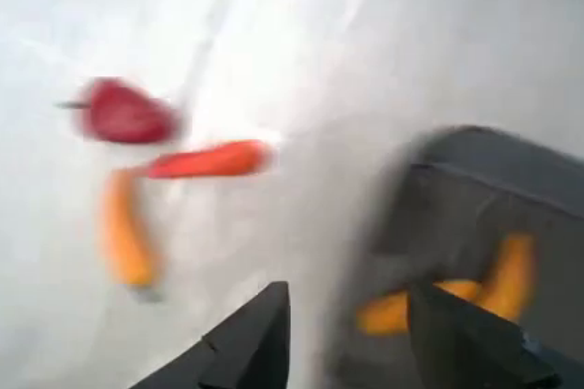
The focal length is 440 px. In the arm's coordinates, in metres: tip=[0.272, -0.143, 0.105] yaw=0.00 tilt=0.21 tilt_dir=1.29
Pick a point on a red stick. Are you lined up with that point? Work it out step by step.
Red stick: pixel (199, 159)
Spot straight below the gripper: (313, 235)
Offset right in the picture ≈ -0.052 m
Offset up in the picture ≈ 0.037 m
Picture right, in the arm's axes = (cos(yaw), sin(yaw)) = (cos(0.00), sin(0.00)) = (1.000, 0.000)
Picture up, in the arm's axes = (-sin(yaw), cos(yaw)) = (0.000, 1.000)
Move = offset right · picture right + offset up · picture up = -0.052 · (1.000, 0.000) + 0.037 · (0.000, 1.000) = (-0.052, 0.037) m
Target = tip + move = (0.272, -0.143) + (-0.052, 0.037) = (0.220, -0.106) m
Length of the move = √((-0.052)² + 0.037²) = 0.064 m
Lined up (within 0.02 m)? 0.064 ≥ 0.02, so no
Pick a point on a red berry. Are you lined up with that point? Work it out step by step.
Red berry: pixel (124, 115)
Spot straight below the gripper: (313, 235)
Offset right in the picture ≈ -0.082 m
Offset up in the picture ≈ 0.056 m
Picture right, in the arm's axes = (cos(yaw), sin(yaw)) = (cos(0.00), sin(0.00)) = (1.000, 0.000)
Picture up, in the arm's axes = (-sin(yaw), cos(yaw)) = (0.000, 1.000)
Move = offset right · picture right + offset up · picture up = -0.082 · (1.000, 0.000) + 0.056 · (0.000, 1.000) = (-0.082, 0.056) m
Target = tip + move = (0.272, -0.143) + (-0.082, 0.056) = (0.190, -0.087) m
Length of the move = √((-0.082)² + 0.056²) = 0.099 m
Lined up (within 0.02 m)? 0.099 ≥ 0.02, so no
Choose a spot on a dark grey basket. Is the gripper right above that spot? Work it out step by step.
Dark grey basket: pixel (561, 238)
Spot straight below the gripper: (313, 235)
Offset right in the picture ≈ 0.122 m
Offset up in the picture ≈ -0.002 m
Picture right, in the arm's axes = (cos(yaw), sin(yaw)) = (cos(0.00), sin(0.00)) = (1.000, 0.000)
Picture up, in the arm's axes = (-sin(yaw), cos(yaw)) = (0.000, 1.000)
Move = offset right · picture right + offset up · picture up = 0.122 · (1.000, 0.000) + (-0.002) · (0.000, 1.000) = (0.122, -0.002) m
Target = tip + move = (0.272, -0.143) + (0.122, -0.002) = (0.394, -0.145) m
Length of the move = √(0.122² + (-0.002)²) = 0.122 m
Lined up (within 0.02 m)? 0.122 ≥ 0.02, so no
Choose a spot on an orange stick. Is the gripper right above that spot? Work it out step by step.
Orange stick: pixel (124, 238)
Spot straight below the gripper: (313, 235)
Offset right in the picture ≈ -0.091 m
Offset up in the picture ≈ 0.000 m
Picture right, in the arm's axes = (cos(yaw), sin(yaw)) = (cos(0.00), sin(0.00)) = (1.000, 0.000)
Picture up, in the arm's axes = (-sin(yaw), cos(yaw)) = (0.000, 1.000)
Move = offset right · picture right + offset up · picture up = -0.091 · (1.000, 0.000) + 0.000 · (0.000, 1.000) = (-0.091, 0.000) m
Target = tip + move = (0.272, -0.143) + (-0.091, 0.000) = (0.181, -0.143) m
Length of the move = √((-0.091)² + 0.000²) = 0.091 m
Lined up (within 0.02 m)? 0.091 ≥ 0.02, so no
